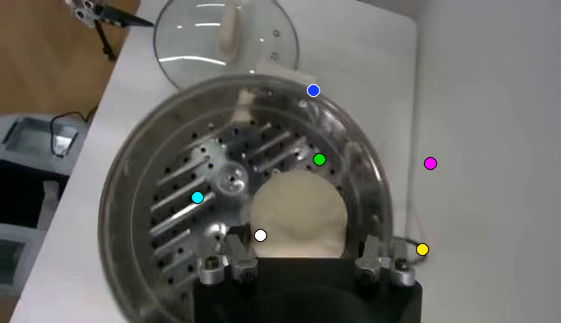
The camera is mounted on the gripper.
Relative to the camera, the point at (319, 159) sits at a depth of thirty-eight centimetres.
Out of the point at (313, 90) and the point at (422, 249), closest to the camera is the point at (313, 90).
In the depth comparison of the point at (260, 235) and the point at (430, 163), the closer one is the point at (260, 235).
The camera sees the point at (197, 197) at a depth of thirty-five centimetres.
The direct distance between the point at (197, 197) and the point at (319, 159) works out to sixteen centimetres.
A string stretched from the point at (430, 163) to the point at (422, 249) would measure sixteen centimetres.
